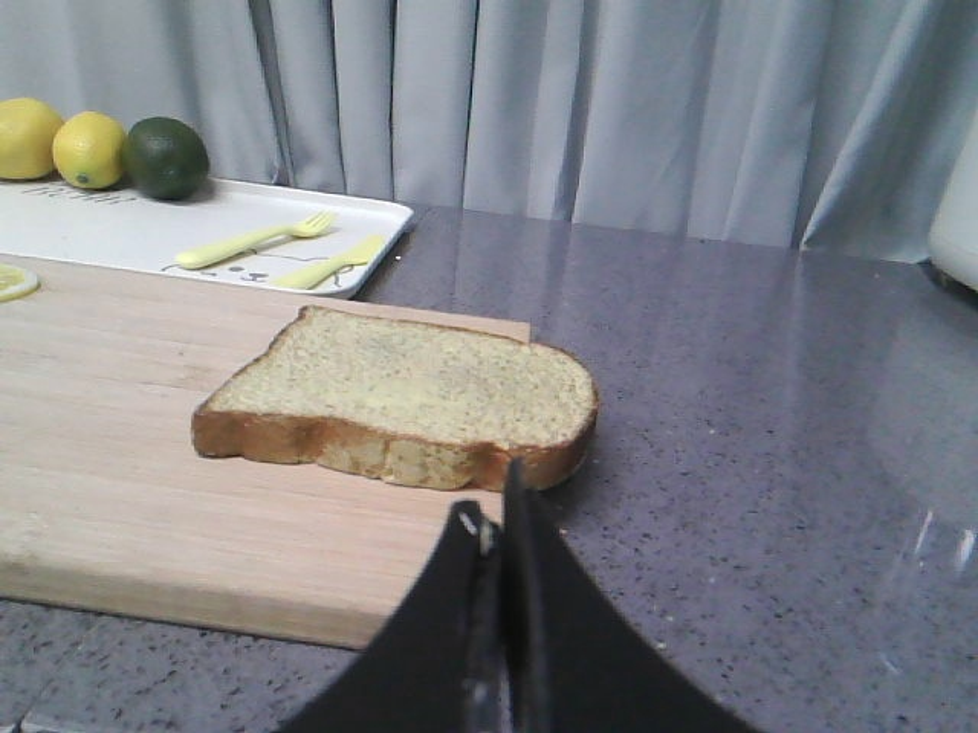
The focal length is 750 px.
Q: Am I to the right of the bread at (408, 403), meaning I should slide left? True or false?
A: true
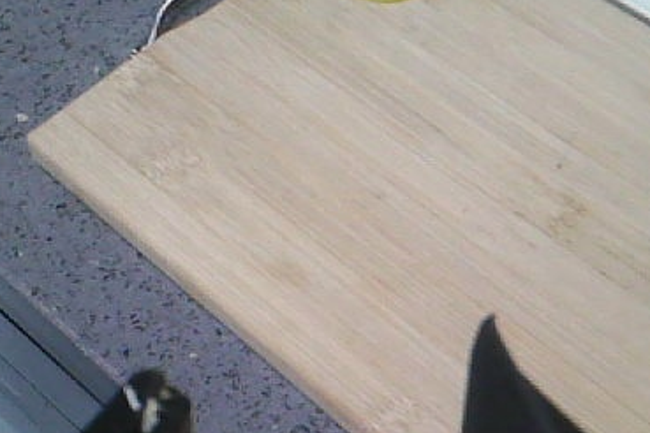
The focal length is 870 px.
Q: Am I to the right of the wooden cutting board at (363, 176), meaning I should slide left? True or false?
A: false
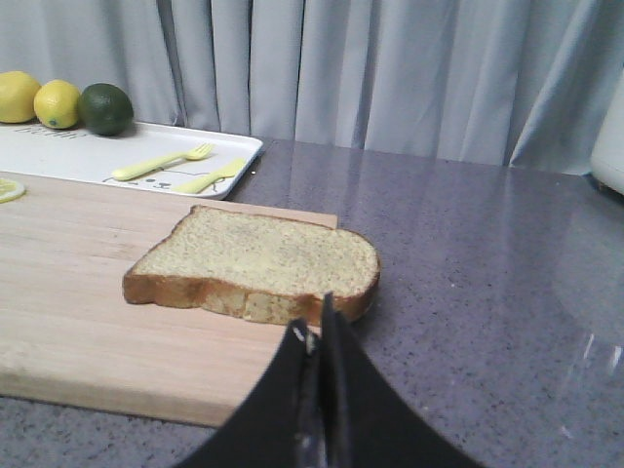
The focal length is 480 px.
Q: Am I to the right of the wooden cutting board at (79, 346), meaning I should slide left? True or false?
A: true
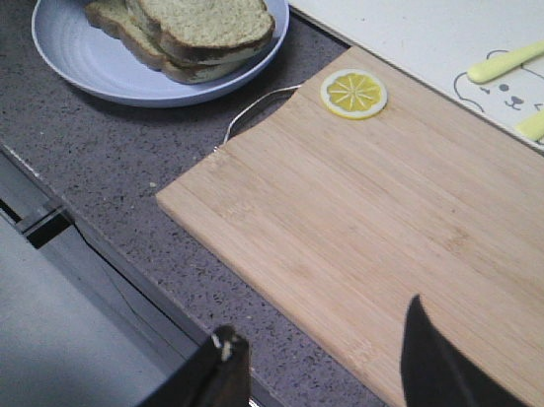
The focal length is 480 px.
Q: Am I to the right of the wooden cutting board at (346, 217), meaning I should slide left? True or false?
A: false
